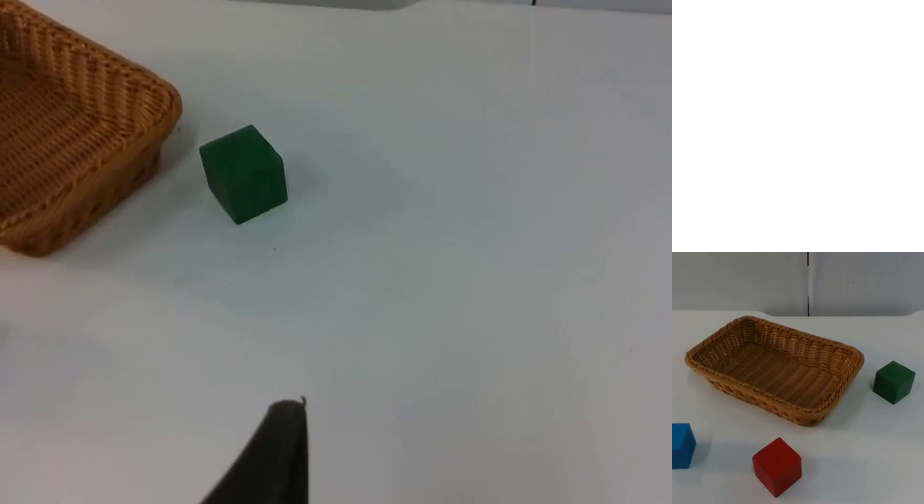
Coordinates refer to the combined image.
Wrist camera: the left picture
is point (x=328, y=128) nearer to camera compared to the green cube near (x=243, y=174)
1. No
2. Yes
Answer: 1. No
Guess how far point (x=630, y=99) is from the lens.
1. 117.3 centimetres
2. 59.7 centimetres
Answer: 2. 59.7 centimetres
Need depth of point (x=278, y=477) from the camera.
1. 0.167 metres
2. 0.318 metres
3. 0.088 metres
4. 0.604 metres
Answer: 3. 0.088 metres
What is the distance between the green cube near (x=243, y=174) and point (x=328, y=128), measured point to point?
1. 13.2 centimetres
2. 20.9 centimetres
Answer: 1. 13.2 centimetres
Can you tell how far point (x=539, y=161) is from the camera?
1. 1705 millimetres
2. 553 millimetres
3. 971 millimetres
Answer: 2. 553 millimetres
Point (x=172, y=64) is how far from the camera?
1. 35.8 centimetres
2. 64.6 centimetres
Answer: 2. 64.6 centimetres
